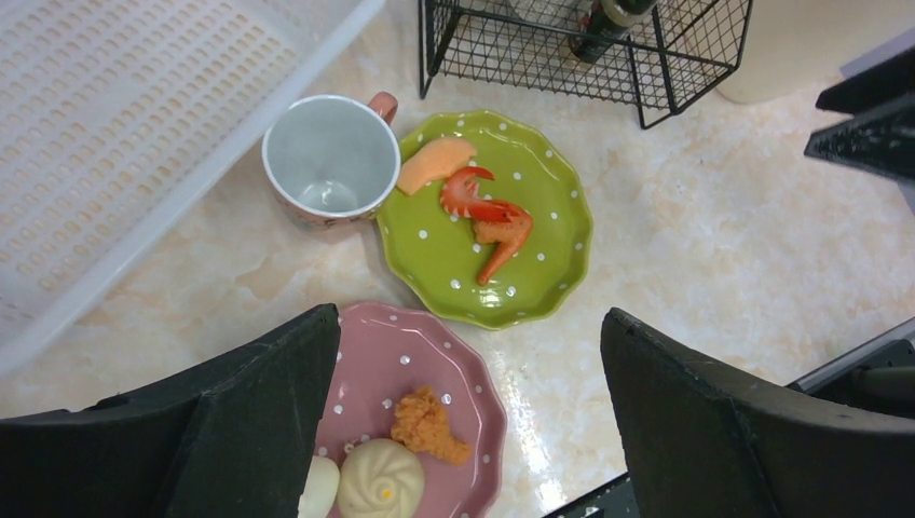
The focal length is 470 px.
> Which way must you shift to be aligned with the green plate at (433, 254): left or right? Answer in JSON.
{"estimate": "left"}
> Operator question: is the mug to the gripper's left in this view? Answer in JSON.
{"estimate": true}
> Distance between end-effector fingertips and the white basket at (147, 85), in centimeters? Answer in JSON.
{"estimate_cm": 35.5}
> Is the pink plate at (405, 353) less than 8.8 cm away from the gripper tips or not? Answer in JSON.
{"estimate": false}
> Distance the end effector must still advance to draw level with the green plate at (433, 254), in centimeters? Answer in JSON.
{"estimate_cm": 17.1}
